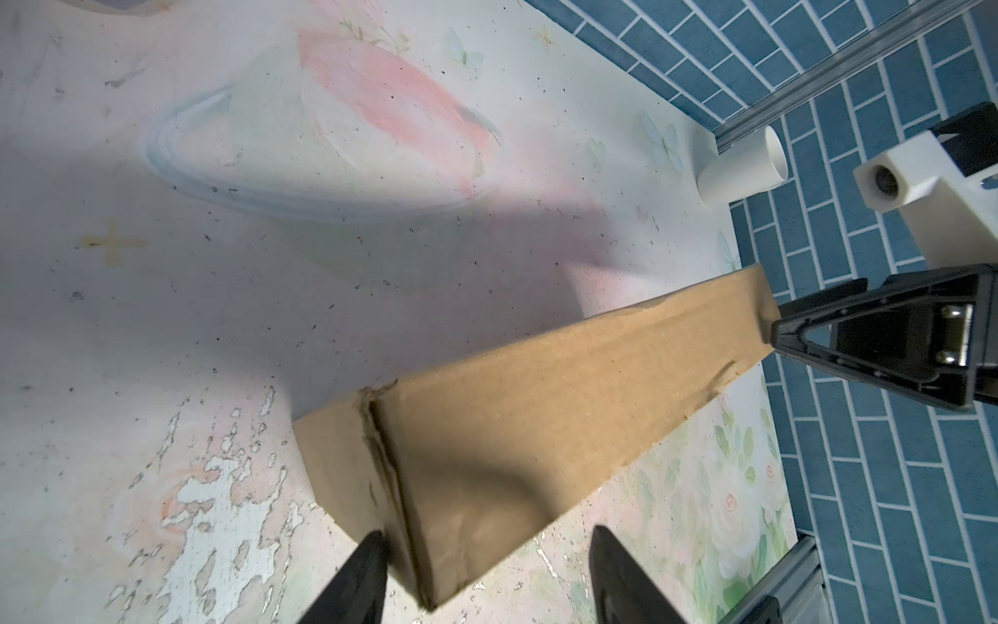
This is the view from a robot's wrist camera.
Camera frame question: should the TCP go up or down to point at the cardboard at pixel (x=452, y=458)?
Up.
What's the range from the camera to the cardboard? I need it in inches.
3.6 in.
